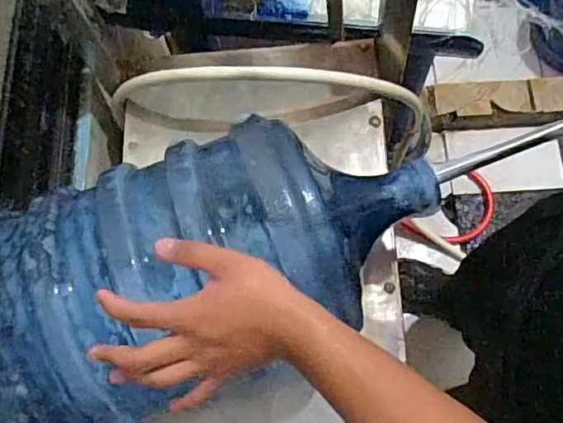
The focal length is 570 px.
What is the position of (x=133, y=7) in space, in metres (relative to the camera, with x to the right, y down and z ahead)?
(-0.224, -0.307, 0.857)

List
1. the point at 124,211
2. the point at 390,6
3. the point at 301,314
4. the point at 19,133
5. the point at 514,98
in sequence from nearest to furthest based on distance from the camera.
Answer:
1. the point at 301,314
2. the point at 124,211
3. the point at 390,6
4. the point at 19,133
5. the point at 514,98

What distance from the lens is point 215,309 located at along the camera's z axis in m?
0.442

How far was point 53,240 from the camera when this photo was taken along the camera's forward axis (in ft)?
1.633

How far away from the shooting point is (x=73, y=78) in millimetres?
846

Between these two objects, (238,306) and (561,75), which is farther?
(561,75)

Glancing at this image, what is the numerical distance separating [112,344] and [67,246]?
0.314 ft

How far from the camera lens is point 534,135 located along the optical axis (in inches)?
22.15

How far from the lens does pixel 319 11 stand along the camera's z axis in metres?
1.002

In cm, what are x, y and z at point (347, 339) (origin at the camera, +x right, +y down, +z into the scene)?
(5.0, 9.7, 42.8)

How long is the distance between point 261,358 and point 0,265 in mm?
247

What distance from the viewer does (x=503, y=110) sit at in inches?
58.06

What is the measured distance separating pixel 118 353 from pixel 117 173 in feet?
0.581

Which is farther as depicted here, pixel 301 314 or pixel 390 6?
pixel 390 6

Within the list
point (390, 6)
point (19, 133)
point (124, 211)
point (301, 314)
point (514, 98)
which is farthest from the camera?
point (514, 98)

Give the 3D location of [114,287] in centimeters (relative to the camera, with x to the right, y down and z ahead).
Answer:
(-14.0, 6.4, 47.5)

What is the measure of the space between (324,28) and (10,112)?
46.4 cm

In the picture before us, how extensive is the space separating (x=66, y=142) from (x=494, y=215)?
105.6 centimetres

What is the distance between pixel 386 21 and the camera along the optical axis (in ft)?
2.386

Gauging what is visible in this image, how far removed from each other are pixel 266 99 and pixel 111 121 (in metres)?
0.260

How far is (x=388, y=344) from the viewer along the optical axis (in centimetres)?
67.8

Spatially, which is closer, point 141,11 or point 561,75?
point 141,11

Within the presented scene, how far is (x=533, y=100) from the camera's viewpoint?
1472 mm
